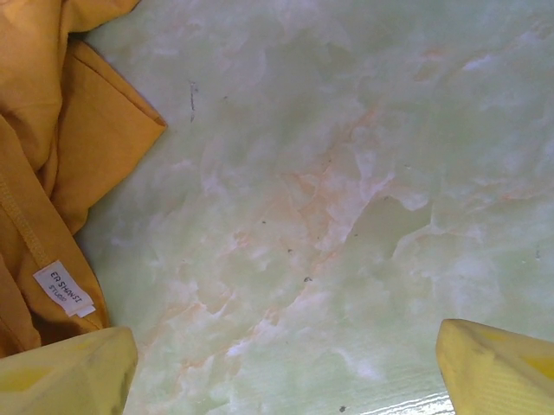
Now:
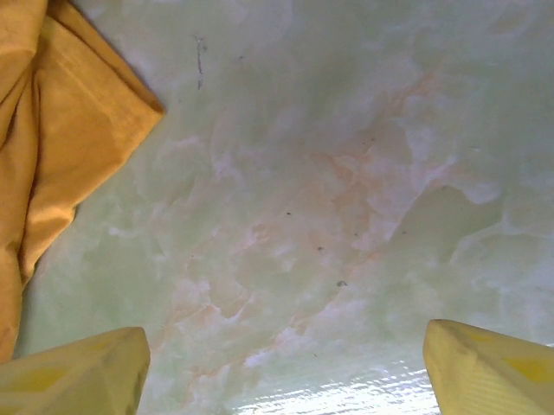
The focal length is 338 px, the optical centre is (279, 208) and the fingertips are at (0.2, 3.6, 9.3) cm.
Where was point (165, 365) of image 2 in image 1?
[157, 359]
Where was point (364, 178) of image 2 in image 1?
[324, 192]
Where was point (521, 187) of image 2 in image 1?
[443, 196]
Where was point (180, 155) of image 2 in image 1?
[175, 175]
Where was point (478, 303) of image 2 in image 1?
[416, 290]
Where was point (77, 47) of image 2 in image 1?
[93, 77]
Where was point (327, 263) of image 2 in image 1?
[295, 262]
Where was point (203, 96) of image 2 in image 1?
[195, 128]
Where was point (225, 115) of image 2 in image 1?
[212, 143]
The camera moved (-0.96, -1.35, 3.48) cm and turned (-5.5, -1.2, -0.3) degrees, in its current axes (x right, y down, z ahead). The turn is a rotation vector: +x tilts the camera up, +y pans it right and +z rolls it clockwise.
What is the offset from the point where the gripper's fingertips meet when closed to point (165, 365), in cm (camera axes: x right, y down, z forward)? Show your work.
In image 1: (157, 359)
Lens distortion: small
With the camera's turn undone = (157, 359) rotated by (5.5, 1.2, 0.3) degrees = (169, 320)
Shift in y = 320 − 365 = -45 px
Pixels from centre = 320 − 208 = 112 px
Depth = (focal length × move down − pixels from centre × move ahead) / shift = (338 × (-1.35) − 112 × 3.48) / (-45) = (-456.3 − 389.76) / (-45) = -846.06 / (-45) = 18.8 cm
Right of the camera = (x − centre x) × depth / focal length = (165 − 279) × 18.8 / 338 = -6.3 cm
Down from the camera = (y − centre y) × depth / focal length = (365 − 208) × 18.8 / 338 = 8.7 cm
Offset = (right, down, depth) − fingertips = (-6.3, 8.7, 18.8) − (0.2, 3.6, 9.3) = (-6.5, 5.1, 9.5) cm
Between the fingers? no
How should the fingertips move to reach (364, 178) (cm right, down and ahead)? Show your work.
In image 1: (324, 192)
Lens distortion: small
With the camera's turn undone = (324, 192) rotated by (5.5, 1.2, 0.3) degrees = (332, 159)
Shift in x = 332 − 364 = -32 px
Pixels from centre = 332 − 279 = 53 px
Depth = (focal length × move right − pixels from centre × move ahead) / shift = (338 × (-0.96) − 53 × 3.48) / (-32) = (-324.48 − 184.44) / (-32) = -508.92 / (-32) = 15.9 cm
Right of the camera = (x − centre x) × depth / focal length = (364 − 279) × 15.9 / 338 = 4.0 cm
Down from the camera = (y − centre y) × depth / focal length = (178 − 208) × 15.9 / 338 = -1.4 cm
Offset = (right, down, depth) − fingertips = (4.0, -1.4, 15.9) − (0.2, 3.6, 9.3) = (3.8, -5.0, 6.6) cm
Between the fingers? no
